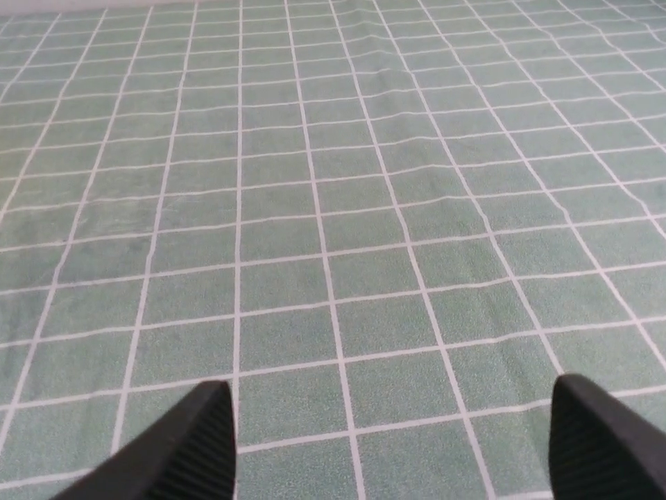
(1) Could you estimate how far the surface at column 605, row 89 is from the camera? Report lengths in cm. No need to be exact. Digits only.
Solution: 49
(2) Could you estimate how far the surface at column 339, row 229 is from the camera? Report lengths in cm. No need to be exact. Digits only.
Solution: 37
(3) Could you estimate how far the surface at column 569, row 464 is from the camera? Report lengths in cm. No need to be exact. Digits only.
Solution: 11
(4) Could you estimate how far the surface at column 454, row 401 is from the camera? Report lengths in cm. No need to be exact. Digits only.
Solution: 27
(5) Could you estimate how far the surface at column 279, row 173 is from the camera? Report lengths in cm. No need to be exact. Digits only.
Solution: 42
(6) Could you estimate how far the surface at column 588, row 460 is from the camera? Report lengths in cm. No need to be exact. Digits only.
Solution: 10
